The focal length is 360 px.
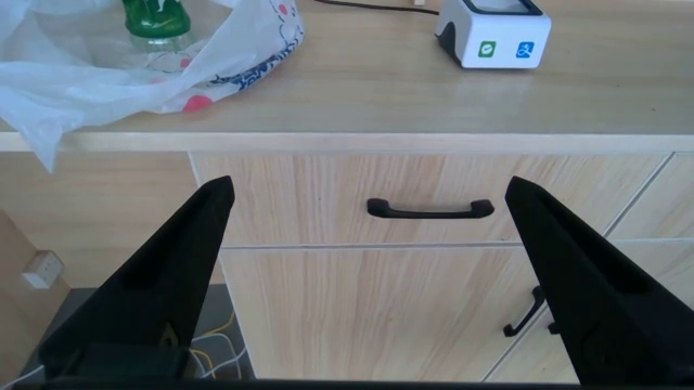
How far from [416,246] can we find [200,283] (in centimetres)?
34.4

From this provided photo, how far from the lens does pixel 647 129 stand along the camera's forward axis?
1.108 feet

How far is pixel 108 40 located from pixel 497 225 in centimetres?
48.6

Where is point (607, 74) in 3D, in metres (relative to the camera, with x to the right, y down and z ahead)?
(0.315, -0.159, 0.432)

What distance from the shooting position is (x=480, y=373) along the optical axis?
70.5cm

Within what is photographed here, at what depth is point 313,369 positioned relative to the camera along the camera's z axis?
643 mm

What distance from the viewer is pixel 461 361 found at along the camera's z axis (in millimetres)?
656

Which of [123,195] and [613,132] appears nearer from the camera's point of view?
[613,132]

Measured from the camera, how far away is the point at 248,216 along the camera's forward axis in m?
0.368

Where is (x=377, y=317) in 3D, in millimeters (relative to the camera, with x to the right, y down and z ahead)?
(44, 167, 528)

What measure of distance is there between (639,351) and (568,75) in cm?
44.6

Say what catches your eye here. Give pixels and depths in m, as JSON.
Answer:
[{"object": "counter", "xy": [378, 98], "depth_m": 0.354}]

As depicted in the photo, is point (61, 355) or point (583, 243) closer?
point (61, 355)

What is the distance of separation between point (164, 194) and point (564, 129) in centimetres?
93.8

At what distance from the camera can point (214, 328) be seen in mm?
1149

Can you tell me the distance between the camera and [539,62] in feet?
1.353

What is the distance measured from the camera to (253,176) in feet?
1.089

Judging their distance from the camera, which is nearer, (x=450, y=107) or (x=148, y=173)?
(x=450, y=107)
